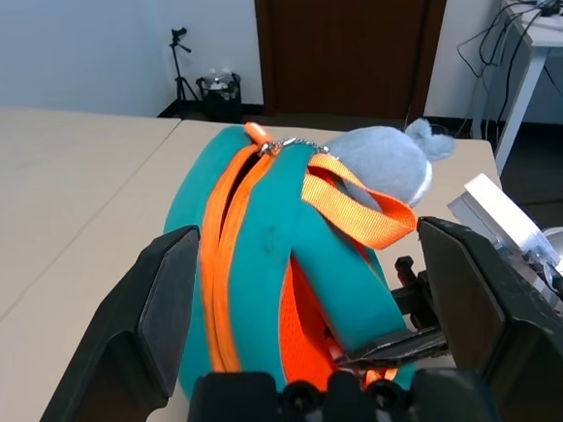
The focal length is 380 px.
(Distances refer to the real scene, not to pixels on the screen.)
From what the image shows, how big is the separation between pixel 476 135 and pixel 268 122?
3.887 feet

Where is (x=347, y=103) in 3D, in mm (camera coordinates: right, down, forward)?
(399, -651, 2331)

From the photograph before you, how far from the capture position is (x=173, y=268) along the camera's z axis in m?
0.098

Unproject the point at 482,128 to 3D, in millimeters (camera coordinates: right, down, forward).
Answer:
(1062, -438, 2032)

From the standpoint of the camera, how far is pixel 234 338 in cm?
18.4

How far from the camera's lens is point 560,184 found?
70.48 inches

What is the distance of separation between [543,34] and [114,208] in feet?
4.774

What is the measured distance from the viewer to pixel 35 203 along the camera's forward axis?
0.588 meters

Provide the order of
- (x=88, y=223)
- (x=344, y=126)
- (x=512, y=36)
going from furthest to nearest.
(x=344, y=126) > (x=512, y=36) > (x=88, y=223)

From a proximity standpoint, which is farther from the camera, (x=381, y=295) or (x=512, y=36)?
(x=512, y=36)

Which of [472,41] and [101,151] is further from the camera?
[472,41]

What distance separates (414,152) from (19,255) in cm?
50.5

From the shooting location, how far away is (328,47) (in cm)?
213.2

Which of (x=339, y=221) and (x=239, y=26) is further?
(x=239, y=26)

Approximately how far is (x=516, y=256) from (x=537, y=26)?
60.98 inches

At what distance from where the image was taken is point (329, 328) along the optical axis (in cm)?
24.0

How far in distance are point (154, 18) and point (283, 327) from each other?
96.07 inches

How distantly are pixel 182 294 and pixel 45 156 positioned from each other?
73.4 cm

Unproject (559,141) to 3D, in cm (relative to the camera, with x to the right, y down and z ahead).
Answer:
(150.4, -37.4, 206.9)

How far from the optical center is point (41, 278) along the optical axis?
1.543 ft

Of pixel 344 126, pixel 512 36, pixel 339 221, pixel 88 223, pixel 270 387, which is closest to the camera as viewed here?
pixel 270 387

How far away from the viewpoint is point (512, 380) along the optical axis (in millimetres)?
75

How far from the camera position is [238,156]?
232mm
